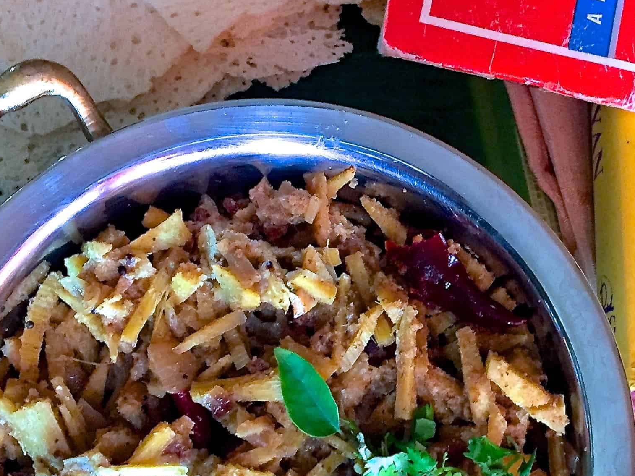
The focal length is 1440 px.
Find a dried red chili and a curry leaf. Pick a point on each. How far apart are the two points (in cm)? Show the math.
Dried red chili: pixel (448, 283), depth ≈ 36.6 cm
Curry leaf: pixel (306, 394), depth ≈ 33.2 cm
Offset in the image plane ≈ 4.2 cm
Depth offset = 36.6 - 33.2 = 3.4 cm
Total distance = √(offset in the image plane² + depth offset²) = √(4.2² + 3.4²) = 5.4 cm
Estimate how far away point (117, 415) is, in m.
0.35
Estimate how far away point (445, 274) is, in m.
0.36
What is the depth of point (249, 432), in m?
0.34
